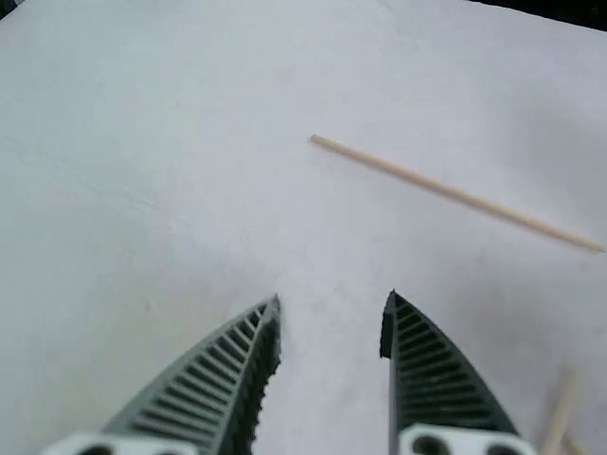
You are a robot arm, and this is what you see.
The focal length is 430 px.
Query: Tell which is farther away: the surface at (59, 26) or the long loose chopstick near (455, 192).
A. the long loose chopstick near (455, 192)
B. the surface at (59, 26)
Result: B. the surface at (59, 26)
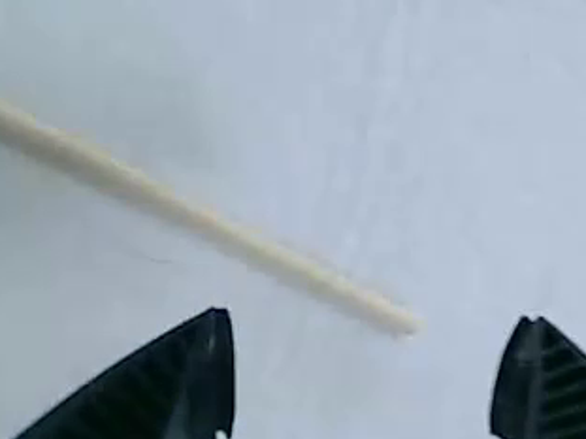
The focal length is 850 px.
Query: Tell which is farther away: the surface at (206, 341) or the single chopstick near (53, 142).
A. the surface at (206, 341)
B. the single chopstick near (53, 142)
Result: B. the single chopstick near (53, 142)
